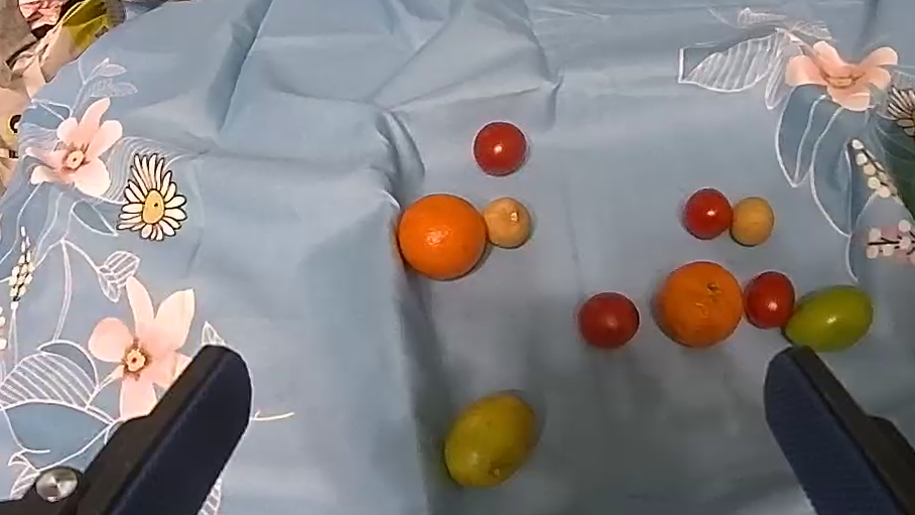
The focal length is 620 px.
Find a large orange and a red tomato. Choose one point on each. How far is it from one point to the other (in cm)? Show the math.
Large orange: pixel (442, 229), depth ≈ 30.8 cm
Red tomato: pixel (611, 319), depth ≈ 28.4 cm
Difference across the image ≈ 9.1 cm
Depth difference = 30.8 - 28.4 = 2.4 cm
Distance = √(difference across the image² + depth difference²) = √(9.1² + 2.4²) = 9.4 cm
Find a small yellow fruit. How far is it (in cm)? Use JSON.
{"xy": [751, 215], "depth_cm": 31.9}
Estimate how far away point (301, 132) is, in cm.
37.0
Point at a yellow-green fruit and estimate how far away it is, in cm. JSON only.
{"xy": [493, 433], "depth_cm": 23.8}
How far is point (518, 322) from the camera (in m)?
0.307
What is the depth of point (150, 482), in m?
0.069
